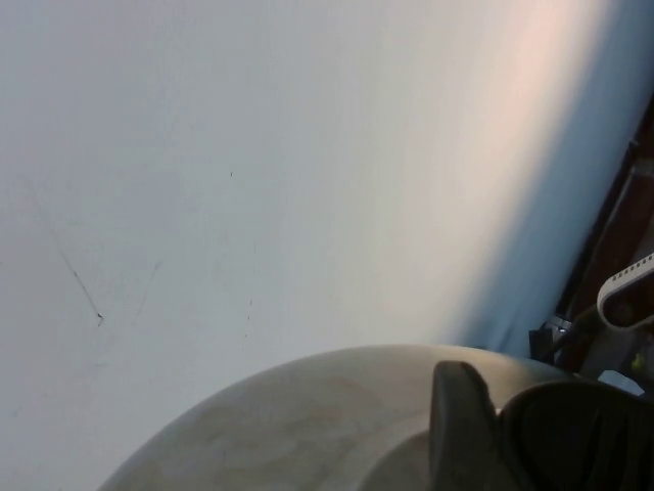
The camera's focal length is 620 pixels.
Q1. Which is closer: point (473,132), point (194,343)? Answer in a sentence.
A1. Point (194,343) is closer to the camera.

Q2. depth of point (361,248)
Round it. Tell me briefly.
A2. Estimated at 27 in.

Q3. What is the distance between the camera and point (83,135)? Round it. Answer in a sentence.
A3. That's 15 in.

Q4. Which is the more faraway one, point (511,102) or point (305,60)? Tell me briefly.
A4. Point (511,102).

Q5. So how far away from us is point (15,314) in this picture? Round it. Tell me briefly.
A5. Close to 16 in.

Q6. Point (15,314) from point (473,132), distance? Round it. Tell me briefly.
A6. Close to 22 in.

